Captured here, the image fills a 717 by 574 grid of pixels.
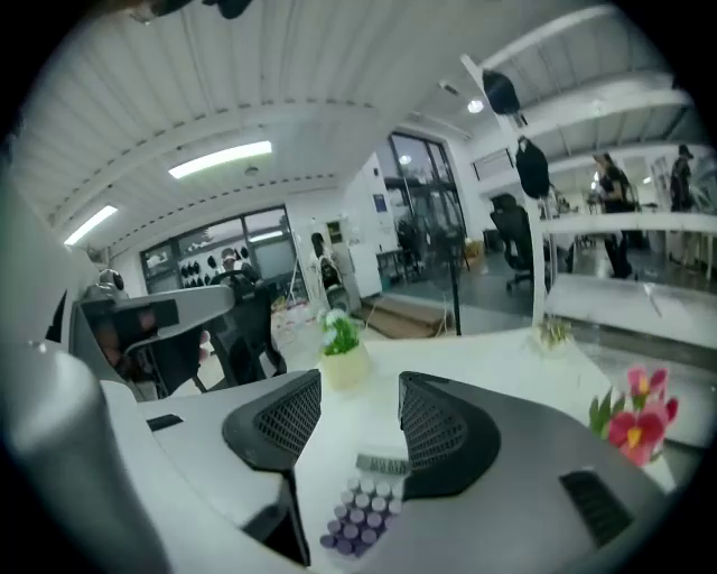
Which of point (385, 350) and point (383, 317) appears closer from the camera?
point (385, 350)

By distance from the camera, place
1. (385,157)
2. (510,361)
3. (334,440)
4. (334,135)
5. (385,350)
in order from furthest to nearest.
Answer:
(385,157) → (334,135) → (385,350) → (510,361) → (334,440)

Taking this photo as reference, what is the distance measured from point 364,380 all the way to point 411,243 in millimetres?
4107

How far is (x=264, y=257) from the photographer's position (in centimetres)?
323.8

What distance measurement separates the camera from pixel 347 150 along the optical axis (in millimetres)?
2421

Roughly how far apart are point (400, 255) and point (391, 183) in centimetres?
210.4

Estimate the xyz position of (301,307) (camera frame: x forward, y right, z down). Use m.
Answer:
(3.012, -1.063, 0.332)

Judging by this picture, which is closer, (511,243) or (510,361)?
(510,361)

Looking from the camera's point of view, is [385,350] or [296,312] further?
[296,312]

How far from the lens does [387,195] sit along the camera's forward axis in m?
3.900

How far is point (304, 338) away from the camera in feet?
9.309

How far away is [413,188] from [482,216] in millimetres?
3137

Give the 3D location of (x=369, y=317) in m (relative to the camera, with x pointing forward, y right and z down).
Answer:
(2.649, 0.148, 0.446)

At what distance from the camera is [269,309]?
1.052 m

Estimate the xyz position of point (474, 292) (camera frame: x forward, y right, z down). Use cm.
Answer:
(200.9, 152.9, 3.1)

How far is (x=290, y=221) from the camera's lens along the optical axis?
3.151 metres

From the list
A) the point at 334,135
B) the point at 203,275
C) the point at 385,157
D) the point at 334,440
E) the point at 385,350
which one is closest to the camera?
the point at 334,440

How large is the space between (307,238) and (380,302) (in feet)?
5.636

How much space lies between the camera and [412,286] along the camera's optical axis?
3.269m

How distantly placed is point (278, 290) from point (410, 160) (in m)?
5.410

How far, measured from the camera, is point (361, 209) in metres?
3.667

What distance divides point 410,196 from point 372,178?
4.613 ft

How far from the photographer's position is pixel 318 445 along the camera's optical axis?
0.226 meters
